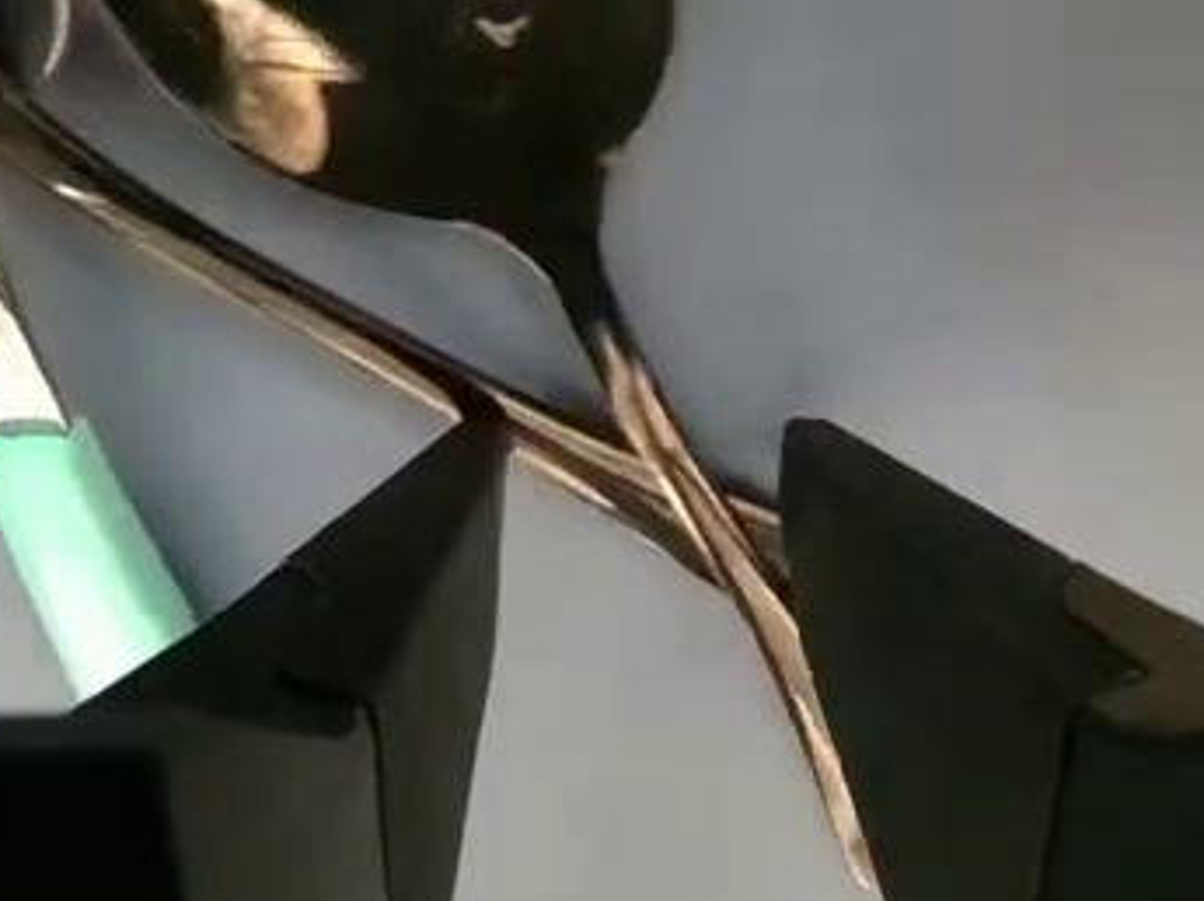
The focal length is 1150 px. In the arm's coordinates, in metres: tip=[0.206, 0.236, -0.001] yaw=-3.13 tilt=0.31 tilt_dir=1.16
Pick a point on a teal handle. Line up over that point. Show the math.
Teal handle: at (75, 546)
Spot straight below the gripper: (675, 455)
Gap right in the picture ~ -0.059 m
Gap up in the picture ~ -0.010 m
Picture right, in the arm's axes = (cos(yaw), sin(yaw)) = (cos(-3.13), sin(-3.13)) = (-1.000, -0.012)
Picture up, in the arm's axes = (-sin(yaw), cos(yaw)) = (0.012, -1.000)
Move = gap right * picture right + gap up * picture up = -0.059 * (-1.000, -0.012) + (-0.010) * (0.012, -1.000) = (0.059, 0.011) m
New position = tip + move = (0.206, 0.236) + (0.059, 0.011) = (0.265, 0.247) m
Distance to move = sqrt(0.059**2 + 0.011**2) = 0.060 m
Lined up before moving (within 0.02 m)? 0.060 >= 0.02, so no
